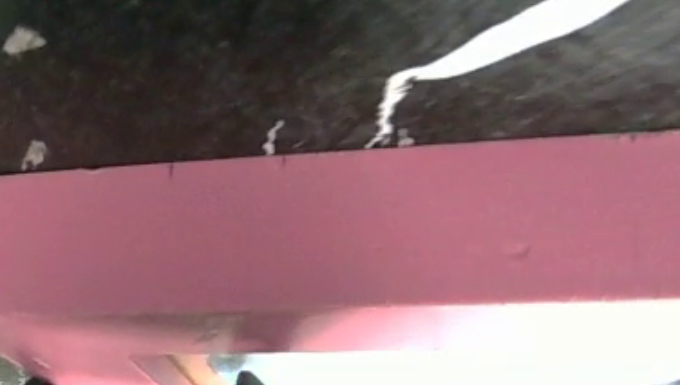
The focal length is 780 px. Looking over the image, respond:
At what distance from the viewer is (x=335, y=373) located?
18.1 cm

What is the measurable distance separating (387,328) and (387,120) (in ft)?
0.085

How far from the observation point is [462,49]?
83 mm

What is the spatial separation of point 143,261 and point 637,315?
5.9 centimetres

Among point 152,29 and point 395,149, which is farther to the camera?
point 395,149

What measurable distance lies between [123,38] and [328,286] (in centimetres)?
3.8

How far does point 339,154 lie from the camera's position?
0.100 m

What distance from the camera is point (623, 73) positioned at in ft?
0.292

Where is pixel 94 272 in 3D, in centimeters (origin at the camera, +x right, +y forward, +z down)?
(-3.1, 9.6, 1.0)

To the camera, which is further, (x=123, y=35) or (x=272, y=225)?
(x=272, y=225)

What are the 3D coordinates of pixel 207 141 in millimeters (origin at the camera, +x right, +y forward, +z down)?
(-16, 96, -6)

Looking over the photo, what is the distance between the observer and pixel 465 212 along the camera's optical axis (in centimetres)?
9.7

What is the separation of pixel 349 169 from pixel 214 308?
0.078 ft

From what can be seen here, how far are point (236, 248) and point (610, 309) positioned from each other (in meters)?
0.043

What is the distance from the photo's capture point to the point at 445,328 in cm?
10.1

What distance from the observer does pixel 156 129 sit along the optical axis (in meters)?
0.093

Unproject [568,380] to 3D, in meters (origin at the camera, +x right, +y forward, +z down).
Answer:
(0.053, 0.197, 0.045)

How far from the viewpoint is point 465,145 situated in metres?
0.100

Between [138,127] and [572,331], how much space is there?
0.194ft

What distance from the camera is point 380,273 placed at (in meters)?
0.095
